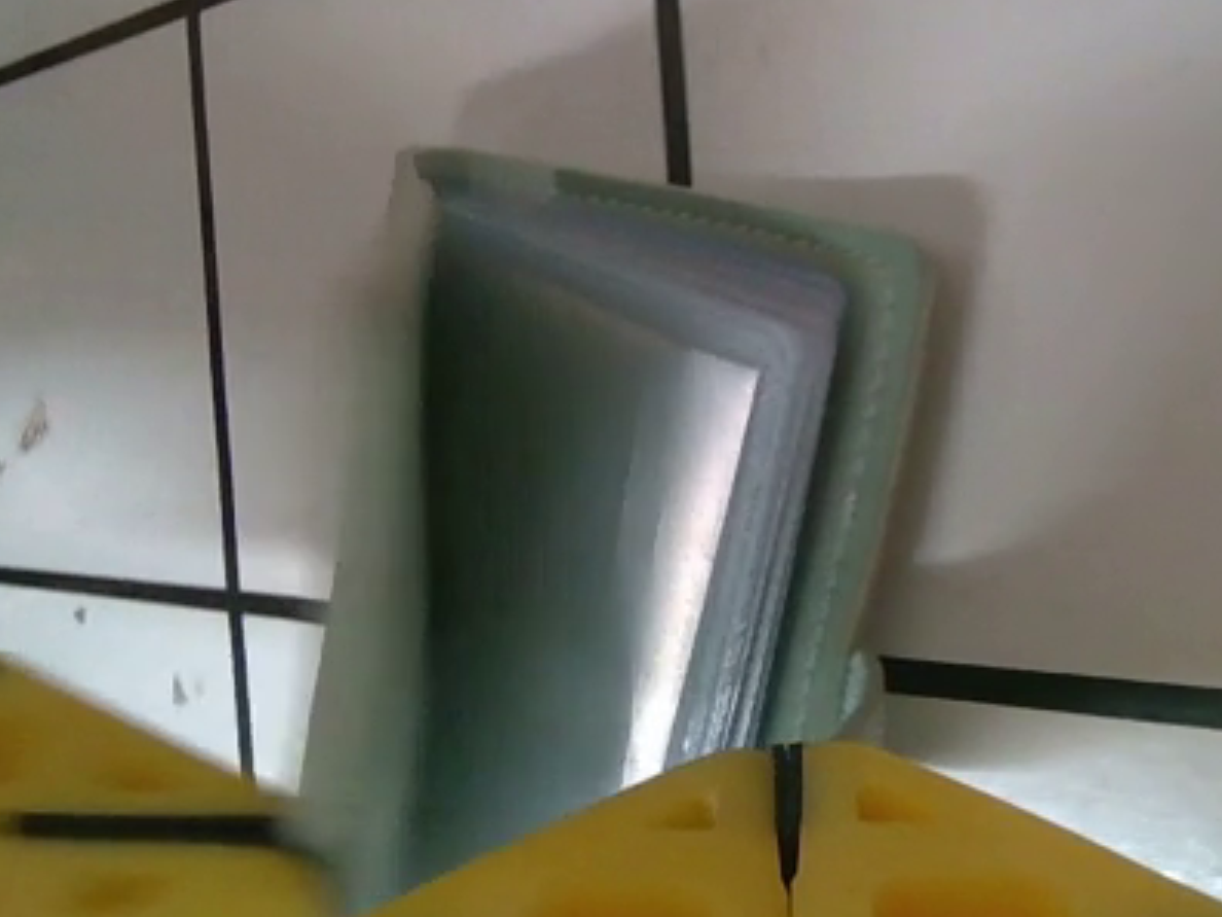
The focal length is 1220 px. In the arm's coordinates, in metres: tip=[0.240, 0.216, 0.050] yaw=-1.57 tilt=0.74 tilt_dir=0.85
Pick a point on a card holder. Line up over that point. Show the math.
Card holder: pixel (615, 507)
Going straight down, the gripper lands at: (1010, 693)
Gap right in the picture ~ -0.041 m
Gap up in the picture ~ 0.018 m
Picture right, in the arm's axes = (cos(yaw), sin(yaw)) = (cos(-1.57), sin(-1.57)) = (0.001, -1.000)
Picture up, in the arm's axes = (-sin(yaw), cos(yaw)) = (1.000, 0.001)
Move = gap right * picture right + gap up * picture up = -0.041 * (0.001, -1.000) + 0.018 * (1.000, 0.001) = (0.018, 0.041) m
Goal = tip + move = (0.240, 0.216) + (0.018, 0.041) = (0.258, 0.257) m
Distance to move = sqrt(0.018**2 + 0.041**2) = 0.045 m
Lined up to begin with (within 0.02 m)? 0.045 >= 0.02, so no
